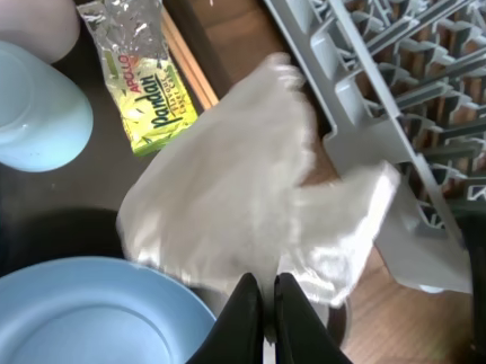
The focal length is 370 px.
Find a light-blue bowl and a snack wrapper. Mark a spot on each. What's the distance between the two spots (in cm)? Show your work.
Light-blue bowl: pixel (80, 309), depth ≈ 26.4 cm
Snack wrapper: pixel (123, 18), depth ≈ 26.6 cm
Gap in the image plane ≈ 21.5 cm
Depth gap = 26.6 - 26.4 = 0.2 cm
Straight-line distance = √(gap in the image plane² + depth gap²) = √(21.5² + 0.2²) = 21.5 cm
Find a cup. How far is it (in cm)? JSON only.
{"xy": [2, 100], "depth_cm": 19.1}
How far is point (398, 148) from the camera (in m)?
0.250
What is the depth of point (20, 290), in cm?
23.0
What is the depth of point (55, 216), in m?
0.268
